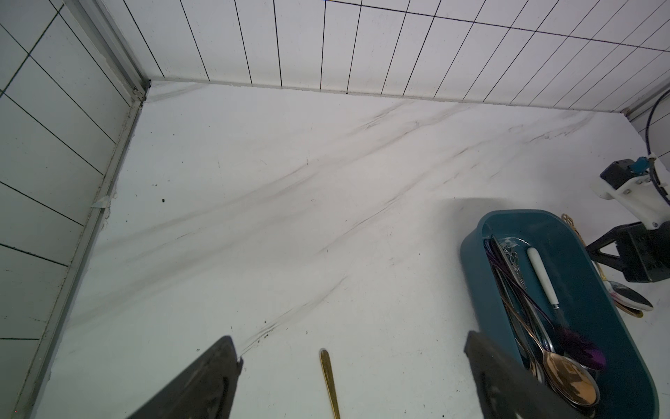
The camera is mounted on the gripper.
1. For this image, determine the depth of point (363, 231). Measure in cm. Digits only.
35.1
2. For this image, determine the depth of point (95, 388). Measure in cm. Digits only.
22.8
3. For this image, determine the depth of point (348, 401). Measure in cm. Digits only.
26.0
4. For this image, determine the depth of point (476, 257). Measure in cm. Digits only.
31.4
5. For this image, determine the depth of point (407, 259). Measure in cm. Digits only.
34.4
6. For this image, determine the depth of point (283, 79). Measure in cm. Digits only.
45.4
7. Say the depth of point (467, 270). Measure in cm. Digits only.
34.0
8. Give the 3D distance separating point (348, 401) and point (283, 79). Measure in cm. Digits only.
49.3
